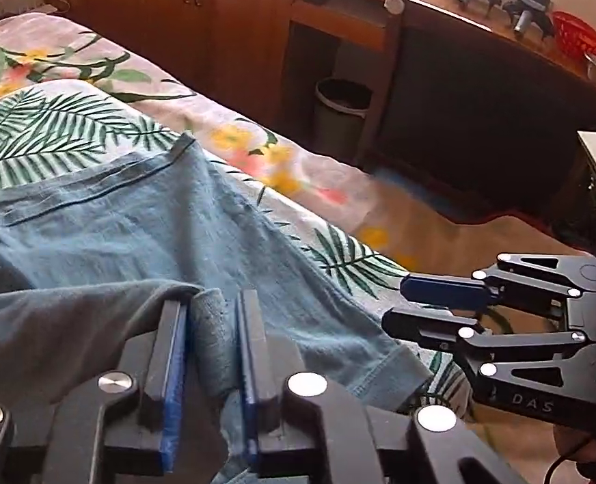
Q1. Of the wooden cabinet run @ (225, 1) and the chair @ (485, 97), which has the smaller depth?
a: the wooden cabinet run b: the chair
A1. b

Q2. Tell me which of the point at (113, 169) and the point at (137, 70) is more distant from the lens.
a: the point at (113, 169) b: the point at (137, 70)
A2. b

Q3. Distance from camera: which is greater, the point at (525, 80) or the point at (510, 236)?
a: the point at (510, 236) b: the point at (525, 80)
A3. a

Q4. Calculate the distance from the chair @ (485, 97) to the wooden cabinet run @ (225, 1).
a: 70.7 inches b: 258.4 inches c: 135.1 inches d: 37.0 inches
A4. d

Q5. How far does the point at (336, 266) lie from the point of view of this shot?
a: 5.6 inches b: 11.2 inches
A5. b

